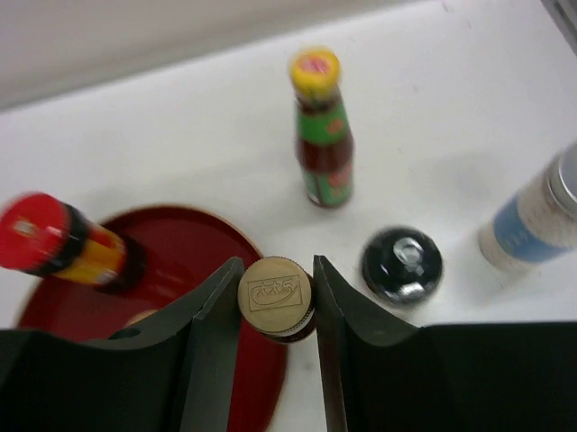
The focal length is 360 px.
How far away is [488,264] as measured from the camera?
34.6 cm

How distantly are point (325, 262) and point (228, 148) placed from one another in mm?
338

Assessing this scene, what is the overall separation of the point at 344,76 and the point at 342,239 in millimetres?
220

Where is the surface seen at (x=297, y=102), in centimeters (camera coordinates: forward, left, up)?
(24.8, -0.5, 8.2)

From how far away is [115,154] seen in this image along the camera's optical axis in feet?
1.53

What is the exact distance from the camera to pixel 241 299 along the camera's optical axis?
13.0 centimetres

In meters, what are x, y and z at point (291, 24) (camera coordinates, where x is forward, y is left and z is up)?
(0.505, -0.002, 0.280)

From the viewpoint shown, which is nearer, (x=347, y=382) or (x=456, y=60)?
(x=347, y=382)

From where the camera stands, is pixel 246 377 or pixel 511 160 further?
pixel 511 160

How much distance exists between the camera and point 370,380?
0.166 feet

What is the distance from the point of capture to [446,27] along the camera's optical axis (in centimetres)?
45.6

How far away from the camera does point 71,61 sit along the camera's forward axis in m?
0.52

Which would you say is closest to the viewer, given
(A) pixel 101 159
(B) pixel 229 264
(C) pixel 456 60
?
(B) pixel 229 264

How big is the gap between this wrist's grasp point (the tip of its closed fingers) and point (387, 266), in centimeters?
12.0

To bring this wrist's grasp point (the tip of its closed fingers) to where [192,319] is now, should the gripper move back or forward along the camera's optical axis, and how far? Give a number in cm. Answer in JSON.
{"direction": "back", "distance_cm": 6.7}

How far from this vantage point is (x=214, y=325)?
9.0 centimetres

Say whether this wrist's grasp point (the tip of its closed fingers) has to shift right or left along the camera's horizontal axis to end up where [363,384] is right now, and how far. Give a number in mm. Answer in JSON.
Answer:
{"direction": "right", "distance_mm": 16}

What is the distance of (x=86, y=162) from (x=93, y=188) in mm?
45

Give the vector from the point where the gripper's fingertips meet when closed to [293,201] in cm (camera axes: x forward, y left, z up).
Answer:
(25.4, -0.9, 4.0)

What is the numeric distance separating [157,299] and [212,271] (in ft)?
0.22

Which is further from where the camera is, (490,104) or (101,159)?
(101,159)

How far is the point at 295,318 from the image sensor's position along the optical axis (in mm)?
126

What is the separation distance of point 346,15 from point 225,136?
246mm

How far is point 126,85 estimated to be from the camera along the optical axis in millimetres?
509

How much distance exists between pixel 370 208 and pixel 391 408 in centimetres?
35.4

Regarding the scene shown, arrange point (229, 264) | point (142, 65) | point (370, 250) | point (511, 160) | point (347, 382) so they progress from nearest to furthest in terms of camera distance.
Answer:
point (347, 382) < point (229, 264) < point (370, 250) < point (511, 160) < point (142, 65)

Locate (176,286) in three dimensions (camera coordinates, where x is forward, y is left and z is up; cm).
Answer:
(38.6, 12.4, -7.4)
